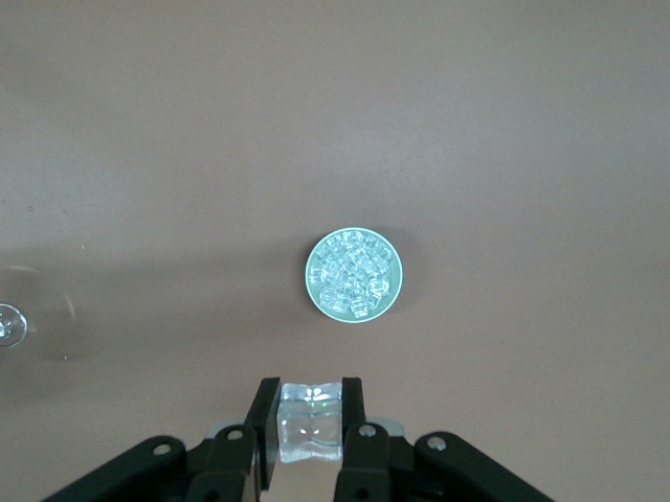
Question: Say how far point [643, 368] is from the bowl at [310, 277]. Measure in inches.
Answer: Around 21.5 inches.

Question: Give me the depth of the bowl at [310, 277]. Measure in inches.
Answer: About 22.5 inches.

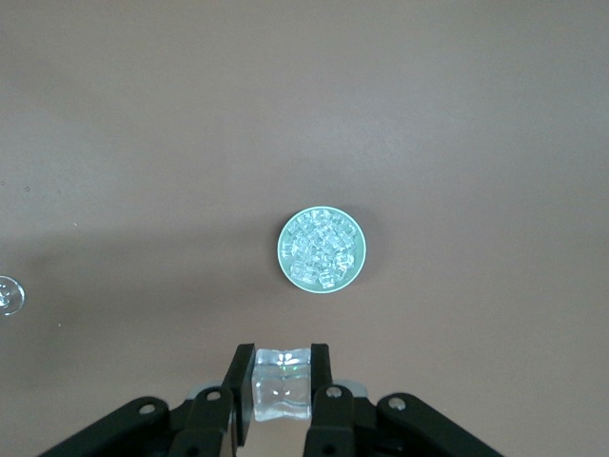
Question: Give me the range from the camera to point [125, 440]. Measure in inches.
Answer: About 3.8 inches.

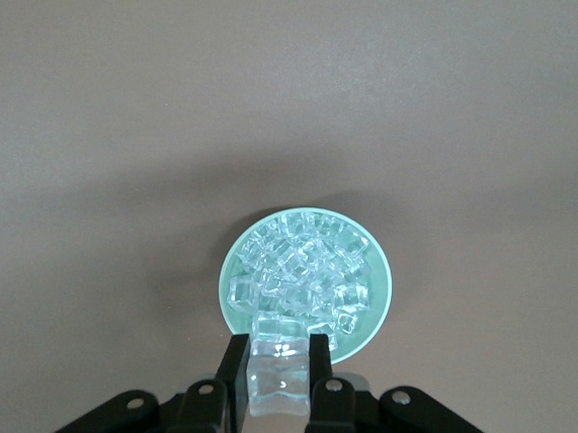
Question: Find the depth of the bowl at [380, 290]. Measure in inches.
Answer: The camera is 12.4 inches from the bowl at [380, 290].

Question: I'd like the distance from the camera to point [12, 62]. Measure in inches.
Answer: 12.3 inches from the camera.

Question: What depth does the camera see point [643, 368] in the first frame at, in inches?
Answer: Estimated at 25.0 inches.

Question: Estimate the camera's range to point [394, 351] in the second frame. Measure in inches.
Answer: Roughly 25.2 inches from the viewpoint.

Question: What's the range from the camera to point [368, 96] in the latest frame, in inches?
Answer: About 12.7 inches from the camera.

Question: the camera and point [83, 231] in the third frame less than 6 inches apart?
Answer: Nope.

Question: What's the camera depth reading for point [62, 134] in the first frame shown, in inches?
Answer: 23.1 inches from the camera.

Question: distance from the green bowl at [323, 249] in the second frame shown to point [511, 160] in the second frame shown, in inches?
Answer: Best guess: 13.3 inches.

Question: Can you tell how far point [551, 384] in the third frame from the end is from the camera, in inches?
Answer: 25.2 inches.

